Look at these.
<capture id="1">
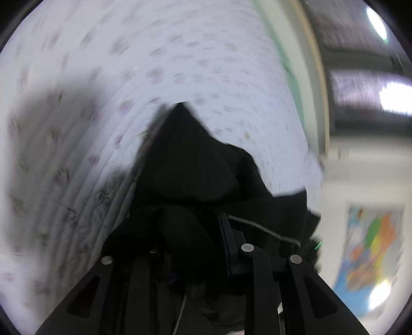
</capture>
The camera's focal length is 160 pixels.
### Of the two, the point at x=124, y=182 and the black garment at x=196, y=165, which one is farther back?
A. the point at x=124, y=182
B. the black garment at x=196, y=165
B

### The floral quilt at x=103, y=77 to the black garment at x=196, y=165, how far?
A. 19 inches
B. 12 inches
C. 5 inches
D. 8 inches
C

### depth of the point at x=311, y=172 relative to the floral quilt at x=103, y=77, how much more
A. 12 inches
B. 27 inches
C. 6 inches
B

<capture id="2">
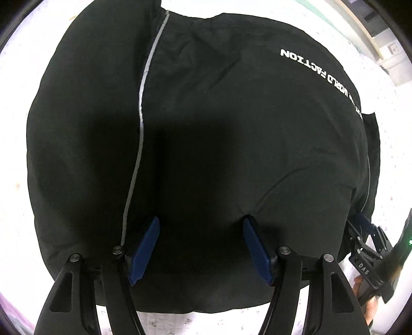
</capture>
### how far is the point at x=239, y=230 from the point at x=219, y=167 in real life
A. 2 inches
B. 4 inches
A

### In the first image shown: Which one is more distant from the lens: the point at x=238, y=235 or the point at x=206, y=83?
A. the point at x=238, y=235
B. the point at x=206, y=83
B

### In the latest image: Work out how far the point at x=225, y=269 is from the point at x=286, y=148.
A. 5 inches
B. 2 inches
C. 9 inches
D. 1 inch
A

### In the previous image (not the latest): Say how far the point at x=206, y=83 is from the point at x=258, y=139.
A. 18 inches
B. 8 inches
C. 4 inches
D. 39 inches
B

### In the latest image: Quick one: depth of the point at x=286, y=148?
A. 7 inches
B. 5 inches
B

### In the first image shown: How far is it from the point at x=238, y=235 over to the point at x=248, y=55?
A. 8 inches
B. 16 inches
B

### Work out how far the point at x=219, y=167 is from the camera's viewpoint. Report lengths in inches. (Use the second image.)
5 inches.

